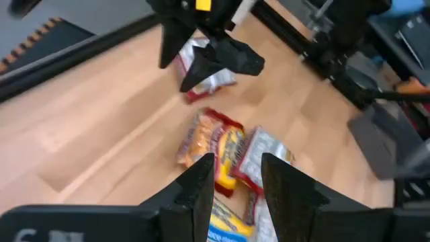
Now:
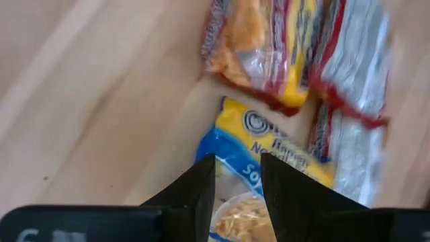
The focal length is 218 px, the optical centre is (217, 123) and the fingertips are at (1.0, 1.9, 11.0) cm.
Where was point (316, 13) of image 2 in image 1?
[237, 143]
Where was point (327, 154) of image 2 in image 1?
[253, 222]
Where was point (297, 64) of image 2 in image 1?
[226, 164]
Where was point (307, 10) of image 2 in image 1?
[232, 140]
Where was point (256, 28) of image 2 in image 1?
[202, 146]
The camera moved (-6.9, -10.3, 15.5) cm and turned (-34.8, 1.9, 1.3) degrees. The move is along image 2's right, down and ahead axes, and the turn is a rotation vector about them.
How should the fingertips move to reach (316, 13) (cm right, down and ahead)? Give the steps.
Same point in image 1: (237, 143)
Lens distortion: small
With the camera's turn undone = (237, 143) rotated by (34.8, -1.9, -1.3) degrees = (231, -1)
Shift in x = 231 - 316 = -85 px
Pixels from centre = 231 - 217 = 14 px
Depth = (focal length * move right - pixels from centre * move ahead) / shift = (218 * (-6.9) - 14 * 15.5) / (-85) = (-1504.2 - 217) / (-85) = -1721.2 / (-85) = 20.2 cm
Right of the camera ~ 9.3 cm
Down from the camera ~ -10.3 cm
Offset = (right, down, depth) - fingertips = (9.3, -10.3, 20.2) - (1.0, 1.9, 11.0) = (8.3, -12.2, 9.2) cm
Would closing now pinch that exact spot? no
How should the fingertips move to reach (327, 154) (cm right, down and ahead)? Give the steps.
Same point in image 1: (253, 222)
Lens distortion: small
With the camera's turn undone = (253, 222) rotated by (34.8, -1.9, -1.3) degrees = (244, 82)
Shift in x = 244 - 327 = -83 px
Pixels from centre = 244 - 217 = 27 px
Depth = (focal length * move right - pixels from centre * move ahead) / shift = (218 * (-6.9) - 27 * 15.5) / (-83) = (-1504.2 - 418.5) / (-83) = -1922.7 / (-83) = 23.2 cm
Right of the camera = (x - centre x) * depth / focal length = (327 - 217) * 23.2 / 218 = 11.7 cm
Down from the camera = (y - centre y) * depth / focal length = (154 - 123) * 23.2 / 218 = 3.3 cm
Offset = (right, down, depth) - fingertips = (11.7, 3.3, 23.2) - (1.0, 1.9, 11.0) = (10.7, 1.4, 12.2) cm
Would closing now pinch that exact spot? no
